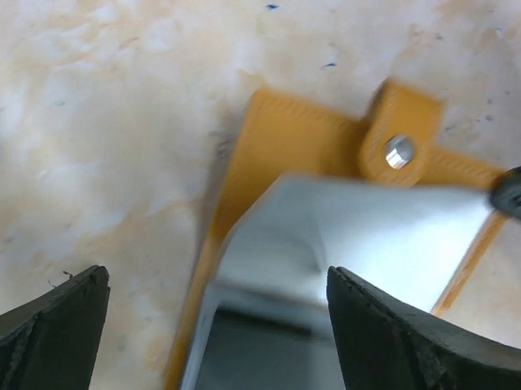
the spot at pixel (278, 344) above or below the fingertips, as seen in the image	Below.
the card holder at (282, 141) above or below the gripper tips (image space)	Above.
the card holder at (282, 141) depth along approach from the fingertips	3 centimetres.
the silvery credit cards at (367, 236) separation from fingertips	6 centimetres.
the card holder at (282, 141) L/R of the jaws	Right.
